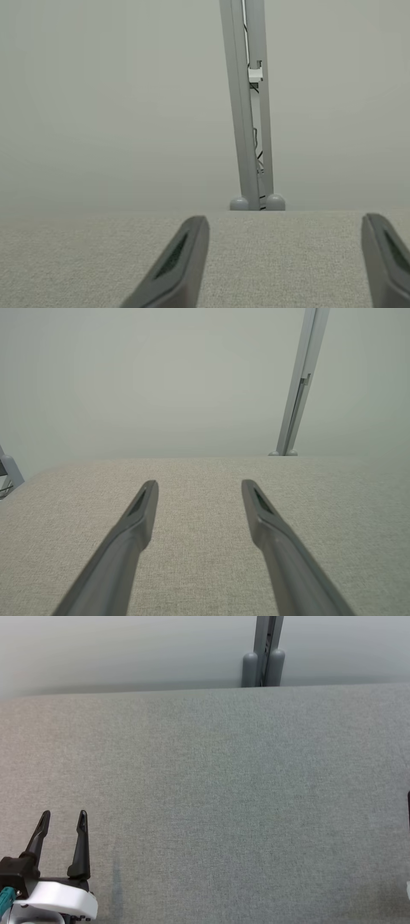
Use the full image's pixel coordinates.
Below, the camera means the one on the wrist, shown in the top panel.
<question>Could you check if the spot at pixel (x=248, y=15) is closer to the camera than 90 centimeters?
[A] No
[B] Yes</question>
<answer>B</answer>
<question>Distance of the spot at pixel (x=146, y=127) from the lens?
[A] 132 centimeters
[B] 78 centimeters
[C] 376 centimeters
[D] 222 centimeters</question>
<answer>B</answer>
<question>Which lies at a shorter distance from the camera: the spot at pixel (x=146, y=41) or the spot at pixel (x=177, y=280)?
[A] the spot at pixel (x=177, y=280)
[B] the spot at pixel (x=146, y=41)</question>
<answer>A</answer>
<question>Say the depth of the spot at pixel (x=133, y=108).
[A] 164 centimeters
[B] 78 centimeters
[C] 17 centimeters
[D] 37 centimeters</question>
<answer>B</answer>
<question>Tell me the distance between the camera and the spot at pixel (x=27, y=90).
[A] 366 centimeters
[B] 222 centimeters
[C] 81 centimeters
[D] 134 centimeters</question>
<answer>C</answer>
